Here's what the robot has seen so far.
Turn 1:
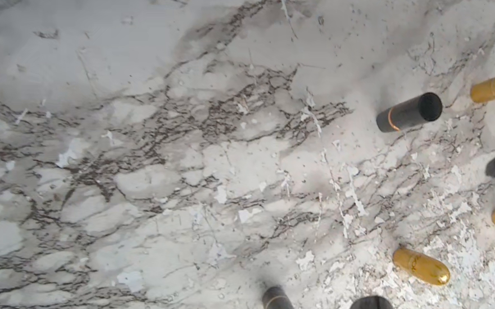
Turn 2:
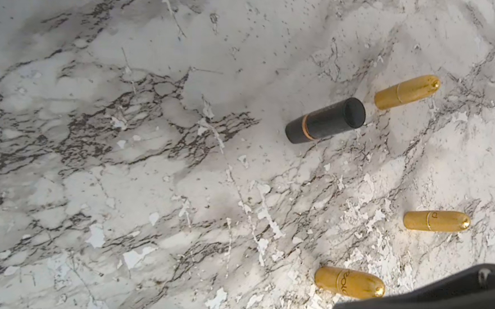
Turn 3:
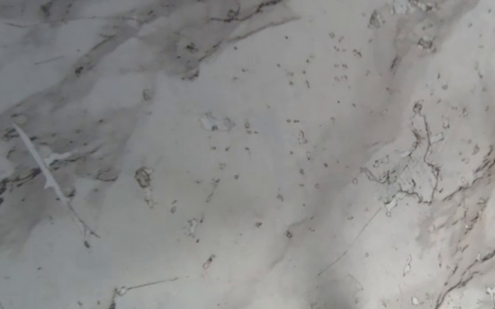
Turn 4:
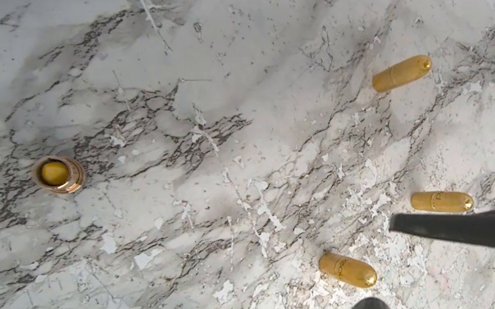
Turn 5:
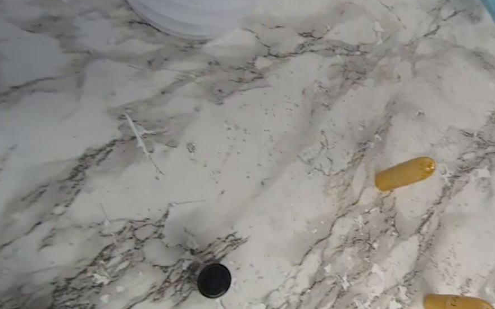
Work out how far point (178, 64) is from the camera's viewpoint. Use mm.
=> roughly 317 mm
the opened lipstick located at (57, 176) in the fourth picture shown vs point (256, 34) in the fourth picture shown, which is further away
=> point (256, 34) in the fourth picture shown
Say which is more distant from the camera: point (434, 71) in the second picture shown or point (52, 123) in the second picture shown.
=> point (434, 71) in the second picture shown
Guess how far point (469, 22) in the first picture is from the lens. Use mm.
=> roughly 331 mm
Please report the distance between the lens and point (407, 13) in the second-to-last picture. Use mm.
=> roughly 370 mm
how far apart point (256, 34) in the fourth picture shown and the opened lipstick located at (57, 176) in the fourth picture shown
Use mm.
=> roughly 172 mm
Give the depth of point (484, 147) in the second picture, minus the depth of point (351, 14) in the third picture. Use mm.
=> 283 mm
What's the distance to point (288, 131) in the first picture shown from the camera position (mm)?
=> roughly 317 mm
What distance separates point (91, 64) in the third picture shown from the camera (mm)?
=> roughly 162 mm
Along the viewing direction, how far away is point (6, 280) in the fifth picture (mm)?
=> roughly 265 mm
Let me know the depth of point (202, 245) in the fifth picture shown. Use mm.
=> roughly 291 mm
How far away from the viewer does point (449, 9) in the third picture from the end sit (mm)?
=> roughly 136 mm
